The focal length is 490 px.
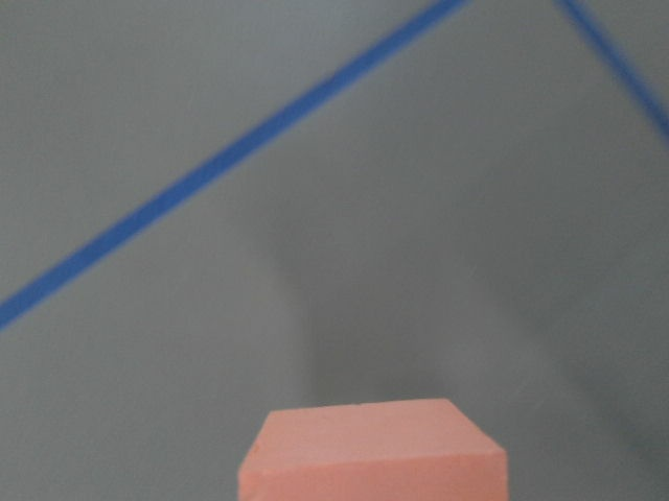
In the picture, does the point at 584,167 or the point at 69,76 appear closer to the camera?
the point at 69,76

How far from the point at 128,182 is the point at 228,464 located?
0.472 feet

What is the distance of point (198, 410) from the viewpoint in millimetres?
227

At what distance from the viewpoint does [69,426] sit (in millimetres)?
221

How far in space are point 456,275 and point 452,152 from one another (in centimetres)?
6.5

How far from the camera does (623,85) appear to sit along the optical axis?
27.4 cm

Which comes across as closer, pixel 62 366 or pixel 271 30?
pixel 62 366

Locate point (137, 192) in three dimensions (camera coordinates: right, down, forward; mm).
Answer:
(-96, -29, 238)

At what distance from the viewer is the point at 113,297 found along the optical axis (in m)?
0.230

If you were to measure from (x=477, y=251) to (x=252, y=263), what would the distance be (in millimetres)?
115

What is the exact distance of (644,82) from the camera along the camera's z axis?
27.5 cm

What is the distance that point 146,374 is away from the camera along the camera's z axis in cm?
22.7

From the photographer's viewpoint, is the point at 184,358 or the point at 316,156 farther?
the point at 316,156

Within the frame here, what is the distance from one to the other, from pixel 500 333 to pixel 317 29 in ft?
0.610

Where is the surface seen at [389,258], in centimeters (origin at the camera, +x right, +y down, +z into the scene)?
(2.8, 0.3, 24.6)

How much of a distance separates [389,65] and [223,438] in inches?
8.18

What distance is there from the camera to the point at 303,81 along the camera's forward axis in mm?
254

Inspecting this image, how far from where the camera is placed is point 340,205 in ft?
0.810

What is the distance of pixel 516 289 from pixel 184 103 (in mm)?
195

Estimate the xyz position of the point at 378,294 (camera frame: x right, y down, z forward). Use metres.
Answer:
(0.022, 0.021, 0.243)

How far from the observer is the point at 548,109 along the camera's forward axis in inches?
10.49
